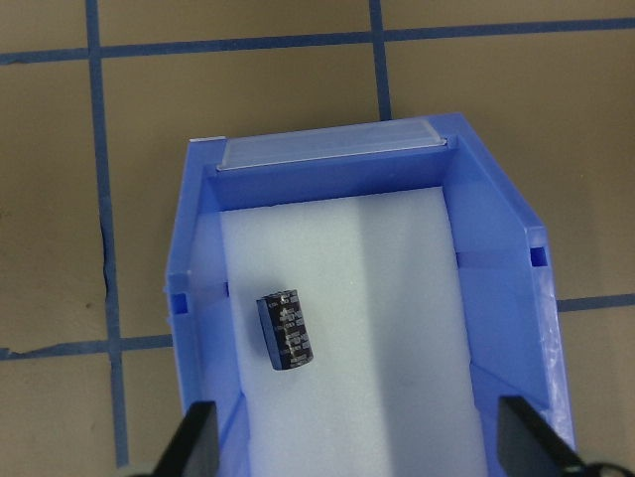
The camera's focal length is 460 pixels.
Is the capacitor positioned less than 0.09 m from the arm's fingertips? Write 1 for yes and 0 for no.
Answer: 0
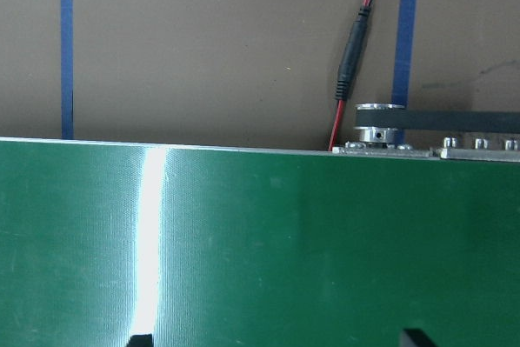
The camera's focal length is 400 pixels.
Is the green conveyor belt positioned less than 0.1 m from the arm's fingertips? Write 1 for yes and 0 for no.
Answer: 1
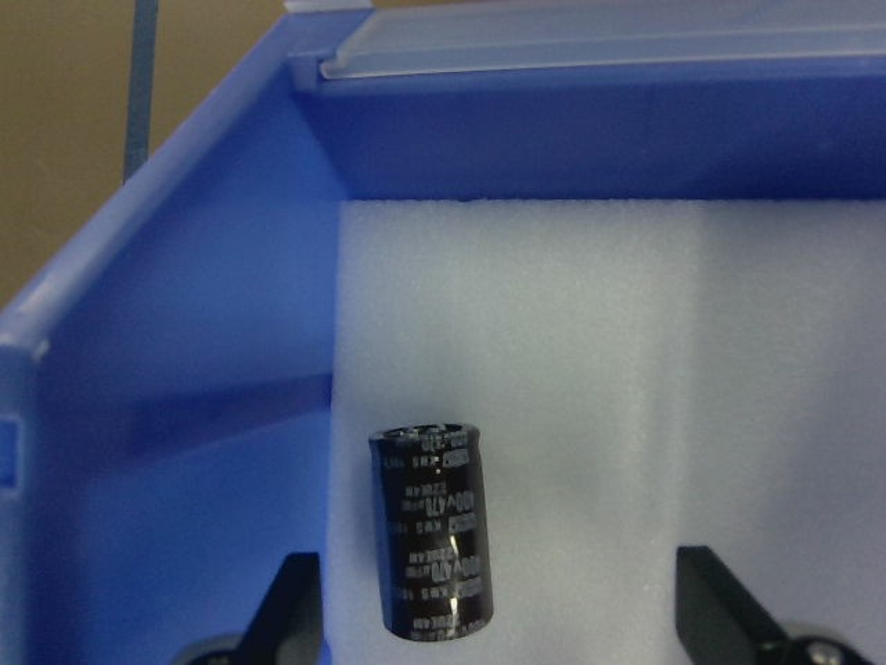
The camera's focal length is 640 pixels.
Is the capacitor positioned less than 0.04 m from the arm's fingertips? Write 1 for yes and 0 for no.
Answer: 1
